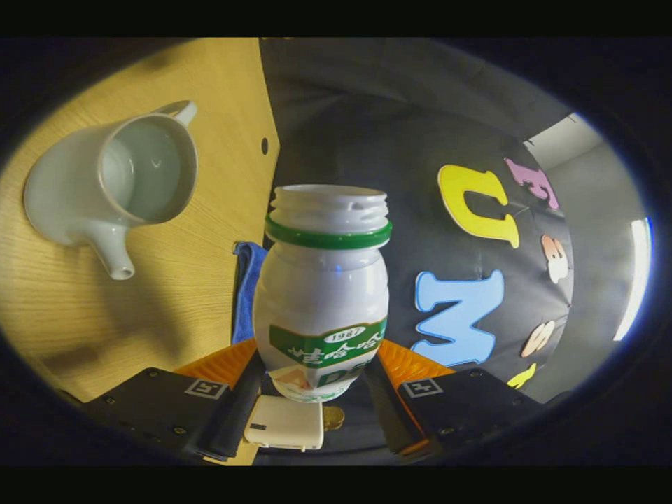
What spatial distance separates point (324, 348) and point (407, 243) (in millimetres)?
439

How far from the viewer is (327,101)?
17.44 inches

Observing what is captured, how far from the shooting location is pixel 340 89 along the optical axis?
0.429m

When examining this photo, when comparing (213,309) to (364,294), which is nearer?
(364,294)

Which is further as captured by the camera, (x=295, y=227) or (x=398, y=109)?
(x=398, y=109)

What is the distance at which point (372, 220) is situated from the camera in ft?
0.249

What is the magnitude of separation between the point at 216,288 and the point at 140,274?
0.132 metres

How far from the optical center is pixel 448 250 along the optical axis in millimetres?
485

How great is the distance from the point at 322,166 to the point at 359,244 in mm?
478

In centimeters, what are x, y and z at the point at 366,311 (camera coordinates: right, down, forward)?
(1.2, 2.6, 8.4)

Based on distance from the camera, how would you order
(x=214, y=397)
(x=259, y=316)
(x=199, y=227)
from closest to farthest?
1. (x=214, y=397)
2. (x=259, y=316)
3. (x=199, y=227)

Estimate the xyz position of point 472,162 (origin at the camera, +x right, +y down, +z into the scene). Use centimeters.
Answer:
(38.0, -27.5, 48.2)

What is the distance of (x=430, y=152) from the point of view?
0.479 meters

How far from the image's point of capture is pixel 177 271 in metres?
0.169

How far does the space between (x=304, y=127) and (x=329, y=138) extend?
72 mm

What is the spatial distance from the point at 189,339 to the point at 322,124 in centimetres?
55.6

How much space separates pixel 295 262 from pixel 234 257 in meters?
0.254

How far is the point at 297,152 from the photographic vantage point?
1.598 feet

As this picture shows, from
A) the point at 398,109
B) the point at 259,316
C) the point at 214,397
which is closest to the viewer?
the point at 214,397

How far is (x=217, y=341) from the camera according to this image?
0.795 ft

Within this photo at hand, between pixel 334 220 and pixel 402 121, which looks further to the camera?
pixel 402 121

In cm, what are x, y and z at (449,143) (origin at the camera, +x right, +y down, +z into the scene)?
(30.7, -32.2, 46.8)

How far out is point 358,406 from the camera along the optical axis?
17.37 inches
